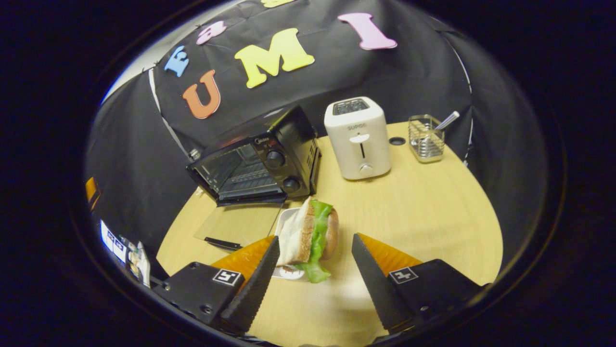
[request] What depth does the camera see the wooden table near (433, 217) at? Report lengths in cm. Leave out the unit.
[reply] 19.8
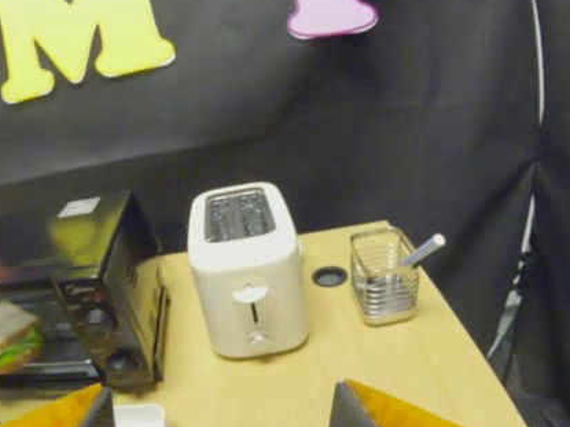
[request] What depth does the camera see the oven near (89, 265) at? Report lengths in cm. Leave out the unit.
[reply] 40.1
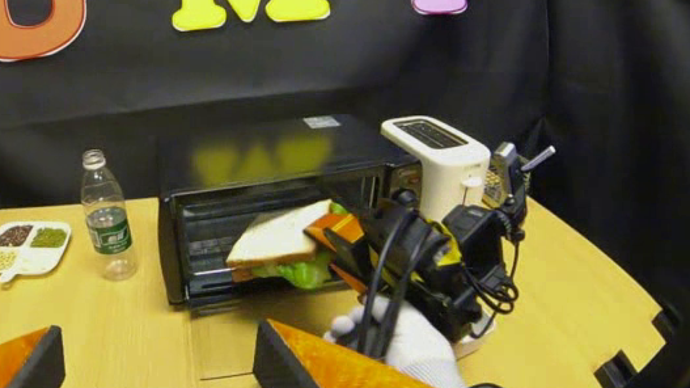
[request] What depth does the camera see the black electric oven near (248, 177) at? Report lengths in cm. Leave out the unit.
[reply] 46.4
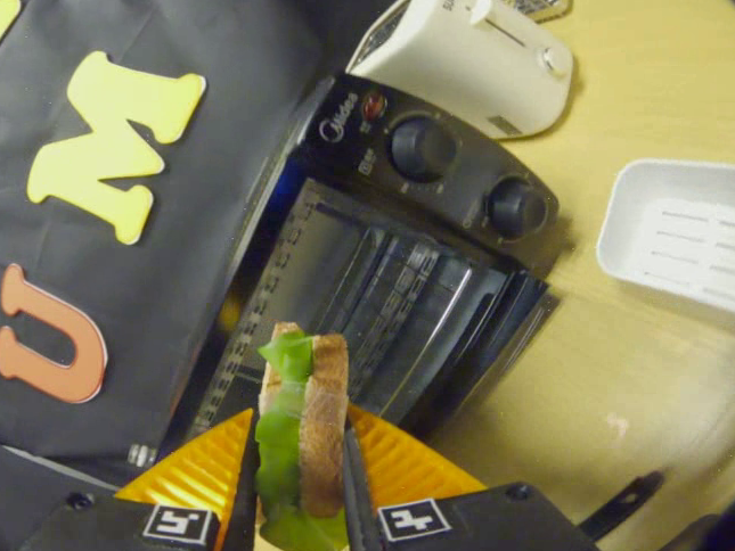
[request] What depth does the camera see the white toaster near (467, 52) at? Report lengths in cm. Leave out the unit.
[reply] 21.7
